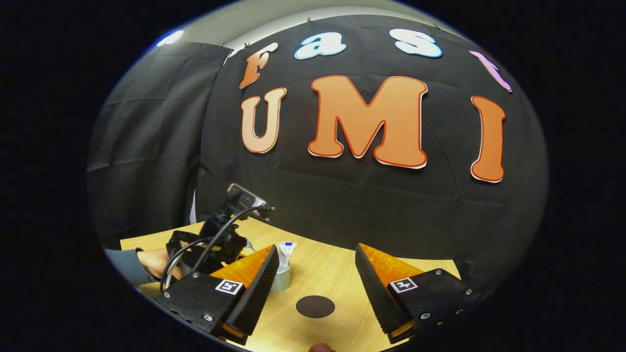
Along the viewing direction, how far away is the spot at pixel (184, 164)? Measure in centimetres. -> Approximately 62.5 centimetres.
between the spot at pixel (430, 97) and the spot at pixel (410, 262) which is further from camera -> The spot at pixel (410, 262) lies farther out.
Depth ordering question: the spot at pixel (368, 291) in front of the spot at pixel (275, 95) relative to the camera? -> yep
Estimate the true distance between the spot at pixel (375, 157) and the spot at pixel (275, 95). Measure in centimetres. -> 47.0 centimetres
